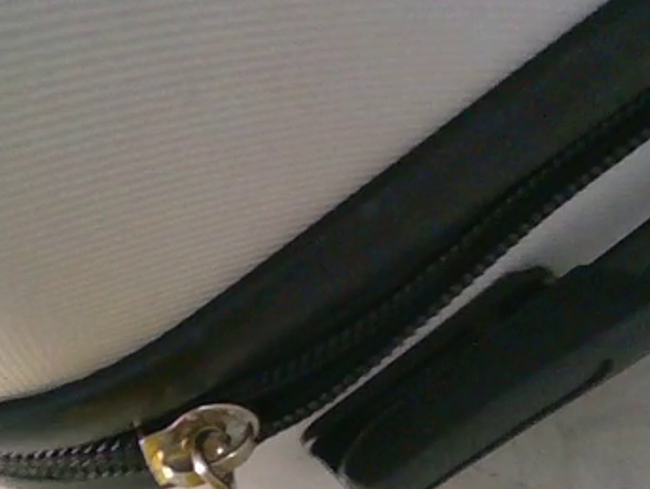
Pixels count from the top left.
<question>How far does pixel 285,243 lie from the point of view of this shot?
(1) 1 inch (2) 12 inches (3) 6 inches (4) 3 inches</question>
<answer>(4) 3 inches</answer>
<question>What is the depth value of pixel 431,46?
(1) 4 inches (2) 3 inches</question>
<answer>(2) 3 inches</answer>
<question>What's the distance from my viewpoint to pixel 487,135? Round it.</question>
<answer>3 inches.</answer>
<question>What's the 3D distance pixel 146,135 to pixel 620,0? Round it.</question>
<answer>2 inches.</answer>
